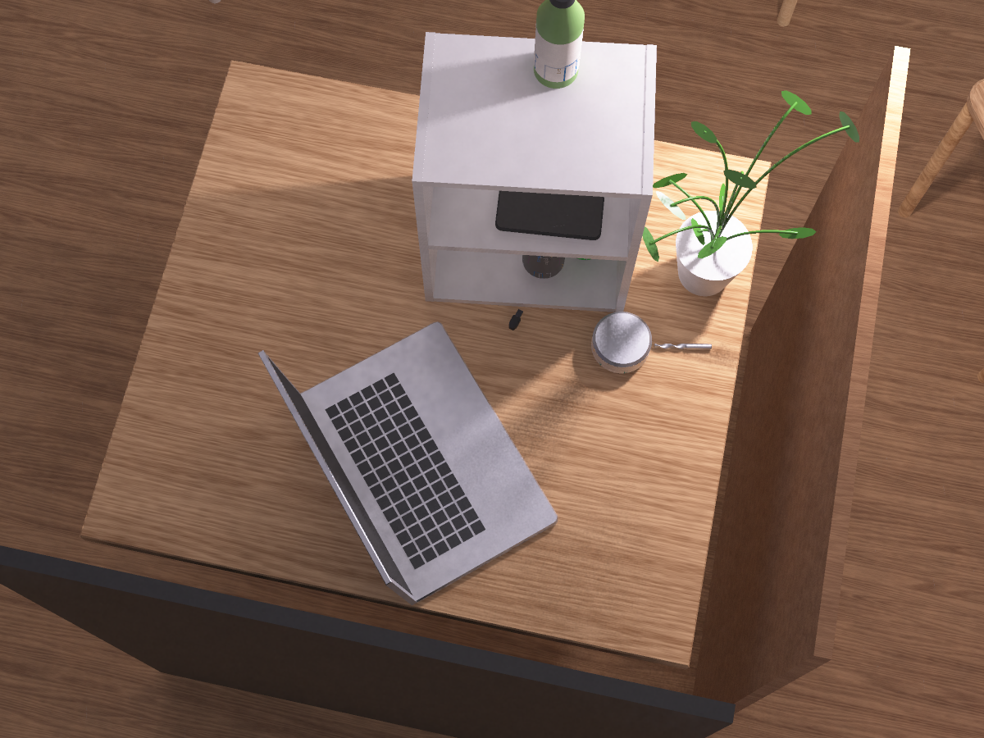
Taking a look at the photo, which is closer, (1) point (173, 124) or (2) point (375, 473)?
(2) point (375, 473)

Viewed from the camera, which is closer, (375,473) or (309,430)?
(309,430)

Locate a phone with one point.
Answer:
[550, 214]

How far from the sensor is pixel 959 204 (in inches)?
111.02

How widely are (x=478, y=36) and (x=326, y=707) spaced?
1.280 m

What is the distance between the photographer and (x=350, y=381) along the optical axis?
1.951 m

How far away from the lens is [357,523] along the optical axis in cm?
167.1

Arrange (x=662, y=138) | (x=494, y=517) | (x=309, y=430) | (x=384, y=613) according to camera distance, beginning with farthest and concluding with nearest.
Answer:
(x=662, y=138), (x=384, y=613), (x=494, y=517), (x=309, y=430)

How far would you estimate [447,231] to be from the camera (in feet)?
5.995

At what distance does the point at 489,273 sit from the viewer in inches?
79.03

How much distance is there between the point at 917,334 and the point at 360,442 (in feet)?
4.327

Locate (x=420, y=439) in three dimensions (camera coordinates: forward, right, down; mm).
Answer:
(1922, -101, 98)

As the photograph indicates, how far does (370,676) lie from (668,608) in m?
0.412

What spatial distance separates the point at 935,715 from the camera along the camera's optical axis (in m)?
2.479

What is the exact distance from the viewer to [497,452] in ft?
6.290

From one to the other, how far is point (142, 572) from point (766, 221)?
1415mm

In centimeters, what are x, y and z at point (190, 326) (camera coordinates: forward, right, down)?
(199.1, -43.8, -6.1)

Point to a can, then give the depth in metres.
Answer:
[621,342], 1.948 metres

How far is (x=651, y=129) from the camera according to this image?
5.483 ft
